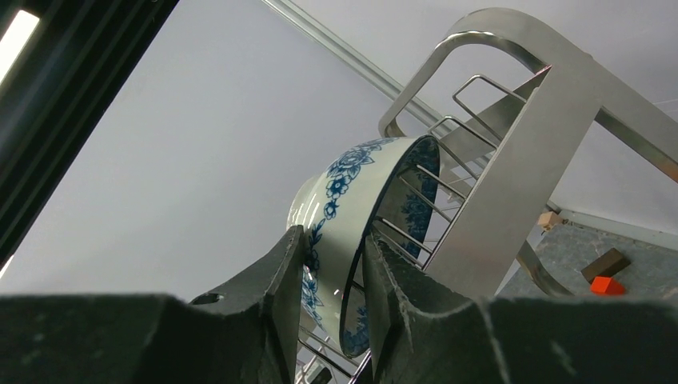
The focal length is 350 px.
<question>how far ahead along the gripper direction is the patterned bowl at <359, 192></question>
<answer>0.008 m</answer>
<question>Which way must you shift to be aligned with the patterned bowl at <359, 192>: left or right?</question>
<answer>right</answer>
